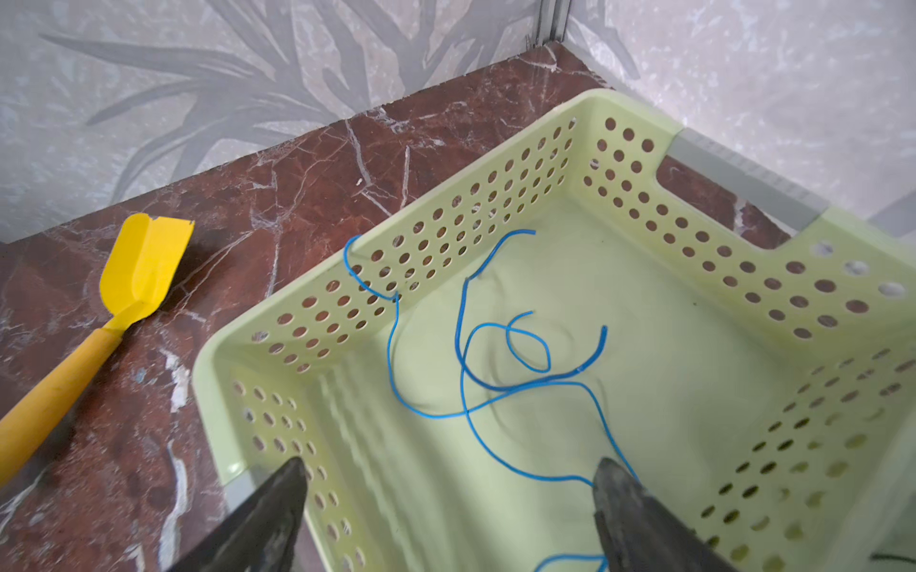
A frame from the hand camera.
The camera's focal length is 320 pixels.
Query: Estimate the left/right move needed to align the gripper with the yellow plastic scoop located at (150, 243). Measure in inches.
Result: 10.3 in to the left.
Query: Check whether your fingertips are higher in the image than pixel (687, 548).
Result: Yes.
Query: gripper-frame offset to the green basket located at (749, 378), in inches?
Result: 7.3 in to the right / 1.9 in down / 3.7 in forward.
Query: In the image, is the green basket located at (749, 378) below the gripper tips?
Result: No.
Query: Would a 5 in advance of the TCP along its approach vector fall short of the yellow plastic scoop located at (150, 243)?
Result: Yes.
